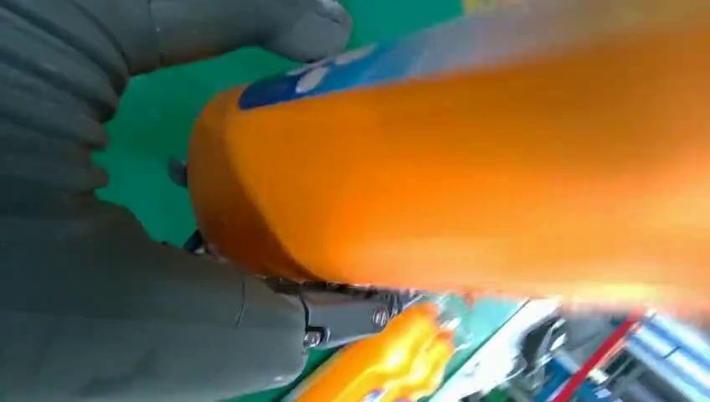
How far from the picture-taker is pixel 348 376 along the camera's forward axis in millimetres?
366

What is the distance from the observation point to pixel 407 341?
393 mm

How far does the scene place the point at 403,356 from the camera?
0.395m

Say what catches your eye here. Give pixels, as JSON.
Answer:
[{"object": "bottle", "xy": [469, 167]}]
